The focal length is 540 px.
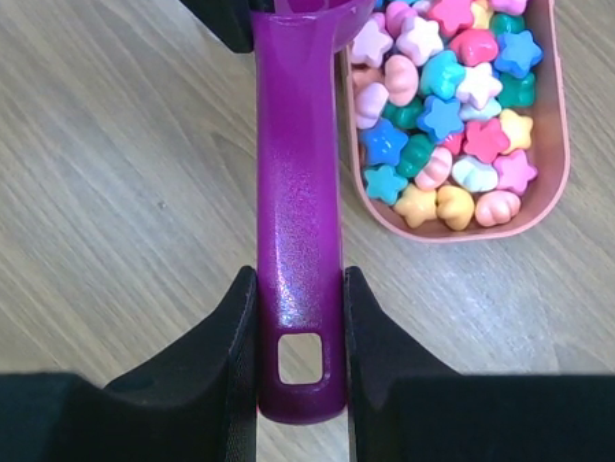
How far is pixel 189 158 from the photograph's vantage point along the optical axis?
0.295 metres

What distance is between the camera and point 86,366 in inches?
11.85

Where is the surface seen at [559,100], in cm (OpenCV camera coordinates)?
(11.9, -6.1, 24.6)

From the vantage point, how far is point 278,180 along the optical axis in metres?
0.134

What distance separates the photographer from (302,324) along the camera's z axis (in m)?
0.126

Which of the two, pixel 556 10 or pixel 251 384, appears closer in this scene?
pixel 251 384

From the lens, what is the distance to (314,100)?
0.455 feet

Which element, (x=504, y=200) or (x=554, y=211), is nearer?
(x=504, y=200)

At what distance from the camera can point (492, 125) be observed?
0.260 m

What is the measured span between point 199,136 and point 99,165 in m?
0.057

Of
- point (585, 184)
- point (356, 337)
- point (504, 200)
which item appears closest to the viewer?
point (356, 337)

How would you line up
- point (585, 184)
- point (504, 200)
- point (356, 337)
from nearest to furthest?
1. point (356, 337)
2. point (504, 200)
3. point (585, 184)

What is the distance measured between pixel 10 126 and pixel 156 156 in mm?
83

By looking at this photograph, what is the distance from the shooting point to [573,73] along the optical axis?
0.287 meters

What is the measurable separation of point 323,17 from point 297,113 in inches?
1.16

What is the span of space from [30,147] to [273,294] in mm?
230

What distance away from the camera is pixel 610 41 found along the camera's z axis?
0.285 metres

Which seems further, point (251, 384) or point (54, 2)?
point (54, 2)

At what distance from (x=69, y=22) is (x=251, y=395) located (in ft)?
0.878

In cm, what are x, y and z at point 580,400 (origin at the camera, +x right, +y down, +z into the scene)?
(1.7, 1.1, 3.3)

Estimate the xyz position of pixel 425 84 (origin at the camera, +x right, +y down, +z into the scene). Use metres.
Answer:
(0.058, -0.072, 0.258)

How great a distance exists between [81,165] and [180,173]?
5.5 cm

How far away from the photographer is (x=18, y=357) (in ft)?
0.991
